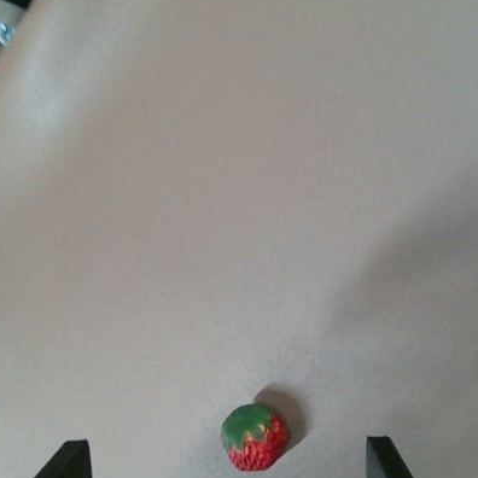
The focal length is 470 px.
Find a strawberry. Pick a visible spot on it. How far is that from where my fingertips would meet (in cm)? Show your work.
Where the fingertips would meet: pixel (229, 444), depth ≈ 16.4 cm
Strawberry: pixel (255, 435), depth ≈ 23.1 cm
Forward = object depth − fingertip depth = 23.1 − 16.4 = 6.7 cm
Right of the fingertips ≈ 0.8 cm
Down from the fingertips ≈ 2.0 cm
Straight-line distance = √(forward² + right² + down²) = √(6.7² + 0.8² + 2.0²) = 7.0 cm
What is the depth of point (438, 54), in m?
0.193
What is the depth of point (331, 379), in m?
0.229
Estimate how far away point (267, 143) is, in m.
0.232
